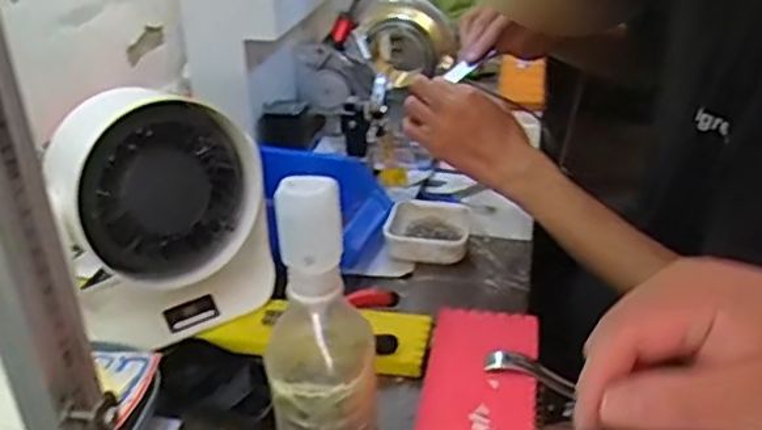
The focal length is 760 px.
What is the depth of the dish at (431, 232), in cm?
74.6
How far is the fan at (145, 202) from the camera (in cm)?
61.8
